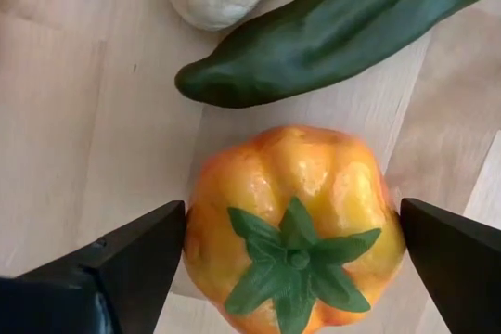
- how far to the dark green pepper near <314, 42> from gripper tips in each direction
I need it in millimetres. Format: JSON Positive means left and down and forward.
- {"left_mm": -9, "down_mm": -60, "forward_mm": 25}
- Check the wrist cam and decide if the hand goes up or down to aim at the orange pepper near <310, 165>. Format: JSON
- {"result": "up"}
- Which way, and how far, should the hand shift sideways to be centered on the orange pepper near <310, 165> in millimetres? Format: JSON Positive means left.
- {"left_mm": -4}
